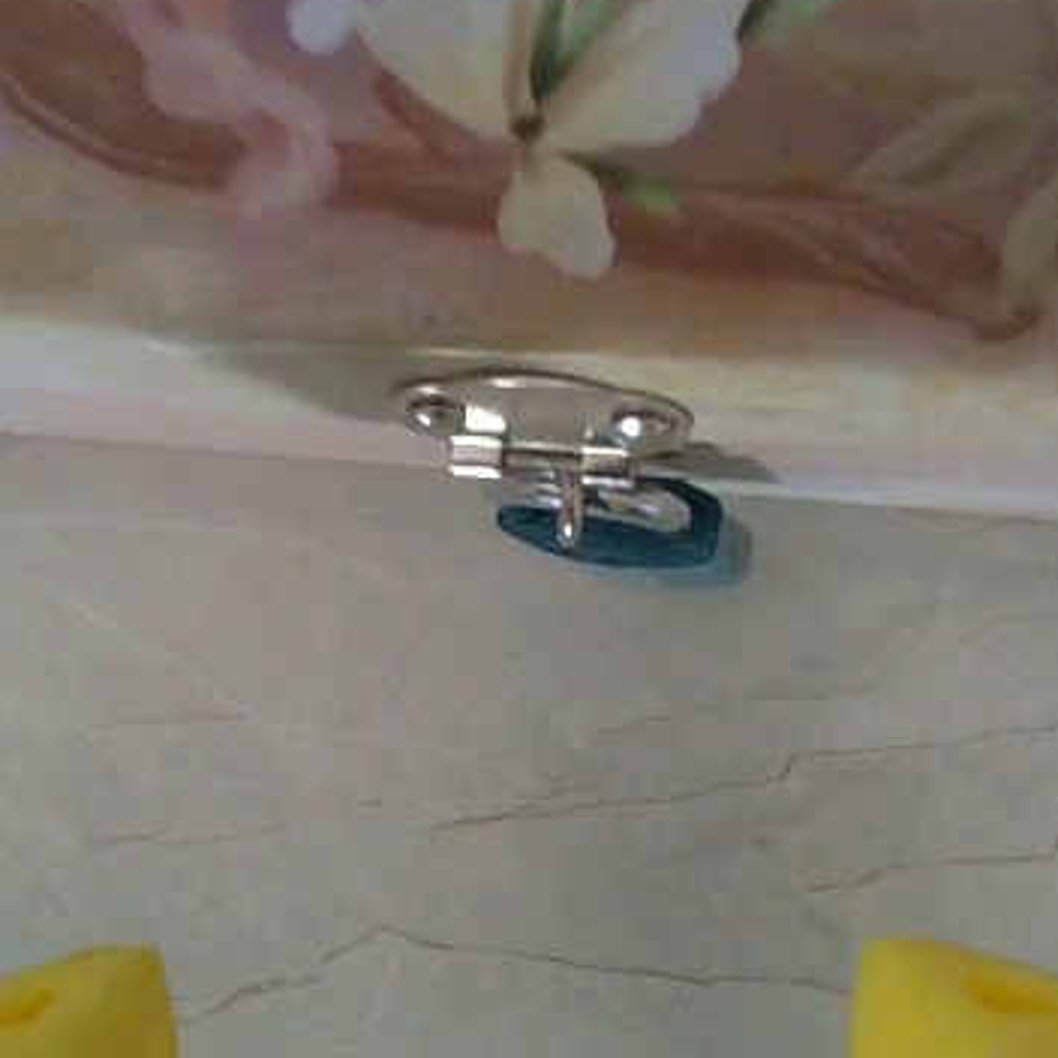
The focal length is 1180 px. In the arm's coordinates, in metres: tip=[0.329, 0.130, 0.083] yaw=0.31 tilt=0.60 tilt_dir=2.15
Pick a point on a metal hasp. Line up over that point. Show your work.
Metal hasp: pixel (572, 437)
Going straight down, the gripper lands at: (597, 874)
Offset right in the picture ≈ 0.007 m, after correcting for the viewing angle (in raw pixels, the point is left of the landing spot)
Offset up in the picture ≈ 0.044 m
Picture right, in the arm's axes = (cos(yaw), sin(yaw)) = (cos(0.31), sin(0.31)) = (0.952, 0.305)
Picture up, in the arm's axes = (-sin(yaw), cos(yaw)) = (-0.305, 0.952)
Move = offset right * picture right + offset up * picture up = 0.007 * (0.952, 0.305) + 0.044 * (-0.305, 0.952) = (-0.007, 0.044) m
Goal = tip + move = (0.329, 0.130) + (-0.007, 0.044) = (0.322, 0.174) m
Length of the move = sqrt((-0.007)^2 + 0.044^2) = 0.045 m
Lined up before the move (within 0.02 m)? 0.045 >= 0.02, so no
